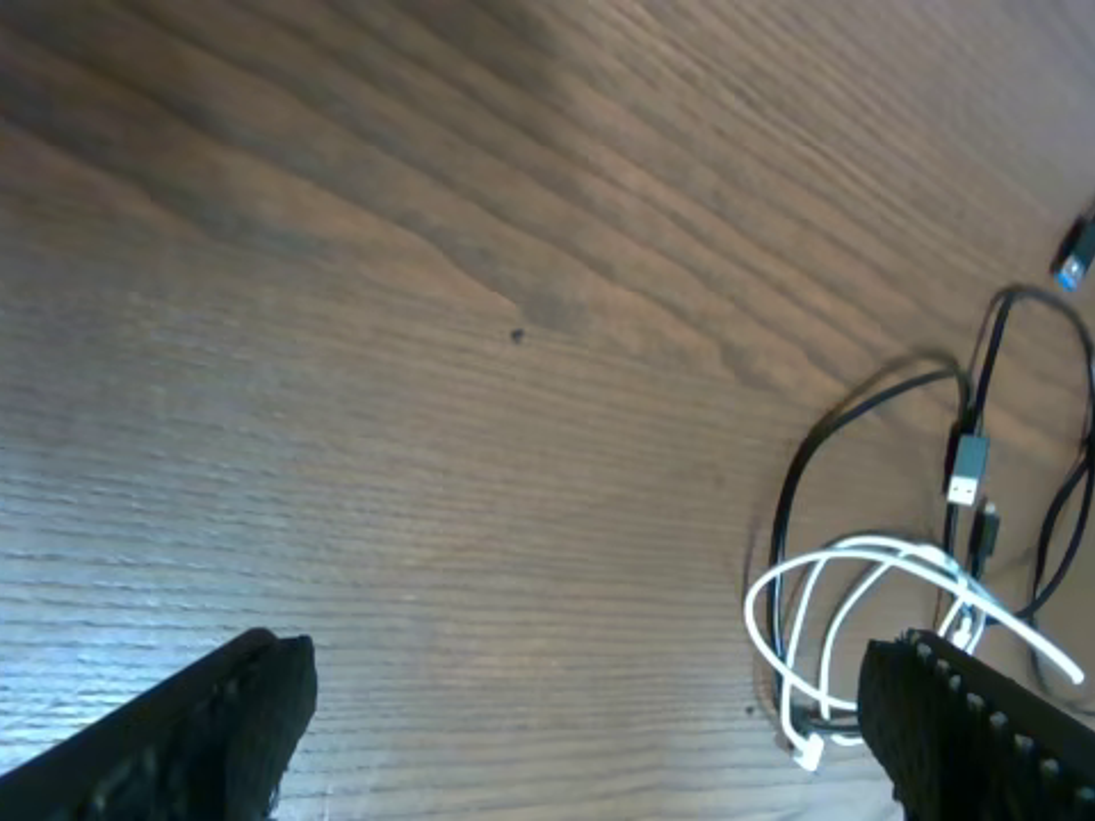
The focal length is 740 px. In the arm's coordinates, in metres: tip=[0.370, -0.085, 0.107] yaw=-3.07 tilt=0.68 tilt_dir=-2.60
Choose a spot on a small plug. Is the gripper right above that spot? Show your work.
Small plug: pixel (1082, 240)
Going straight down, the gripper lands at: (322, 480)
Gap right in the picture ≈ 0.386 m
Gap up in the picture ≈ 0.075 m
Picture right, in the arm's axes = (cos(yaw), sin(yaw)) = (cos(-3.07), sin(-3.07)) = (-0.997, -0.072)
Picture up, in the arm's axes = (-sin(yaw), cos(yaw)) = (0.072, -0.997)
Move = gap right × picture right + gap up × picture up = 0.386 × (-0.997, -0.072) + 0.075 × (0.072, -0.997) = (-0.379, -0.103) m
Target = tip + move = (0.370, -0.085) + (-0.379, -0.103) = (-0.009, -0.188) m
Distance to move = √((-0.379)² + (-0.103)²) = 0.393 m
Lined up (within 0.02 m)? 0.393 ≥ 0.02, so no
